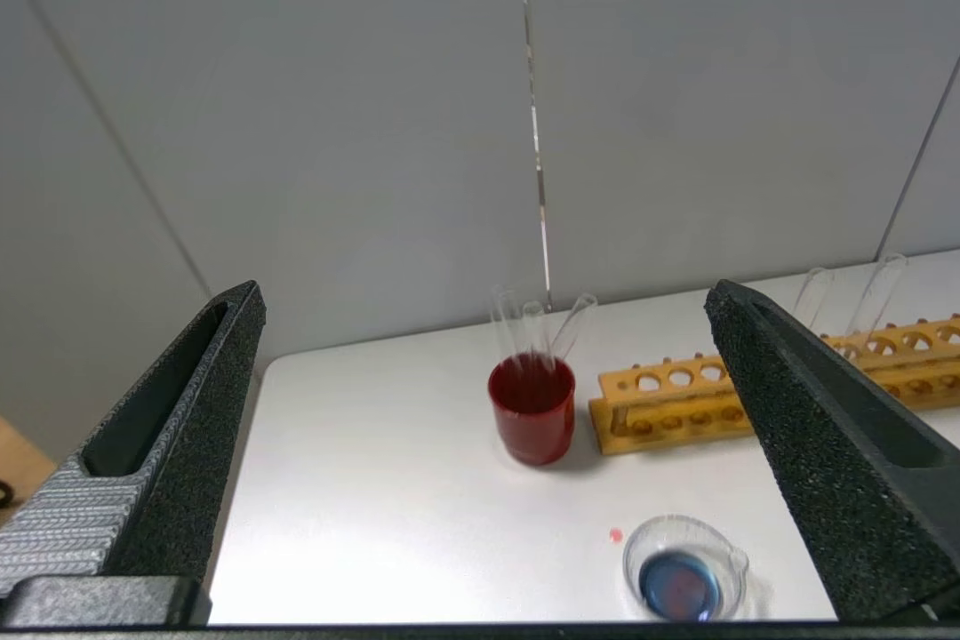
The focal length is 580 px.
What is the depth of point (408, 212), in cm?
63.8
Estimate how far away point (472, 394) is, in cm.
66.4
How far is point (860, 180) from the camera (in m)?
0.621
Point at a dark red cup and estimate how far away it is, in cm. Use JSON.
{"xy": [531, 389], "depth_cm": 58.3}
